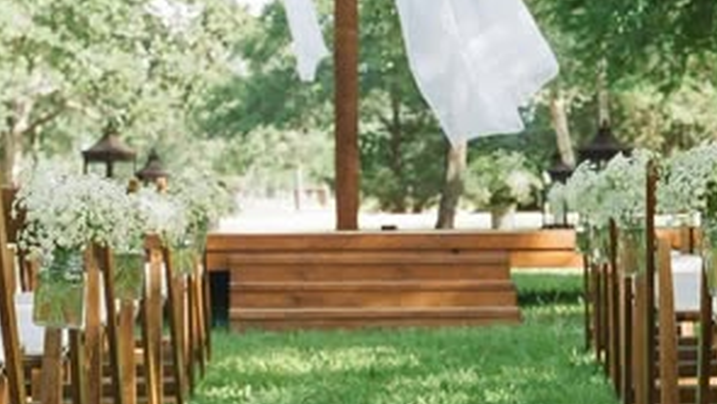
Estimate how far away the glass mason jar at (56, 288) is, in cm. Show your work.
Edges: (60, 248), (56, 328)
Real span ~ 21.2 cm
Apparent span = sqrt((60 - 56)**2 + (328 - 248)**2) = 80 px
Focal length ~ 1890 px
Distance = focal length * real span / apparent span = 1890 * 21.2 / 80 = 500.9 cm
